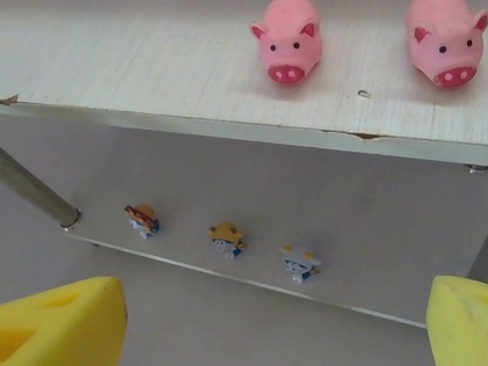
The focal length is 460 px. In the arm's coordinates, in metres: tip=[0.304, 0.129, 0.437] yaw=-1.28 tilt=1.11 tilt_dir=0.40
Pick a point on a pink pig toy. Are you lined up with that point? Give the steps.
Pink pig toy: pixel (446, 33)
Going straight down, the gripper lands at: (324, 364)
Gap right in the picture ≈ 0.063 m
Gap up in the picture ≈ 0.121 m
Picture right, in the arm's axes = (cos(yaw), sin(yaw)) = (cos(-1.28), sin(-1.28)) = (0.287, -0.958)
Picture up, in the arm's axes = (-sin(yaw), cos(yaw)) = (0.958, 0.287)
Move = gap right × picture right + gap up × picture up = 0.063 × (0.287, -0.958) + 0.121 × (0.958, 0.287) = (0.134, -0.026) m
New position = tip + move = (0.304, 0.129) + (0.134, -0.026) = (0.438, 0.103) m
Length of the move = √(0.134² + (-0.026)²) = 0.136 m
Lined up (within 0.02 m)? 0.136 ≥ 0.02, so no
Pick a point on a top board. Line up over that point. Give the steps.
Top board: pixel (111, 21)
Going straight down, the gripper lands at: (324, 364)
Gap right in the picture ≈ -0.127 m
Gap up in the picture ≈ 0.210 m
Picture right, in the arm's axes = (cos(yaw), sin(yaw)) = (cos(-1.28), sin(-1.28)) = (0.287, -0.958)
Picture up, in the arm's axes = (-sin(yaw), cos(yaw)) = (0.958, 0.287)
Move = gap right × picture right + gap up × picture up = -0.127 × (0.287, -0.958) + 0.210 × (0.958, 0.287) = (0.165, 0.182) m
New position = tip + move = (0.304, 0.129) + (0.165, 0.182) = (0.469, 0.311) m
Length of the move = √(0.165² + 0.182²) = 0.246 m
Lined up before moving (within 0.02 m)? 0.246 ≥ 0.02, so no
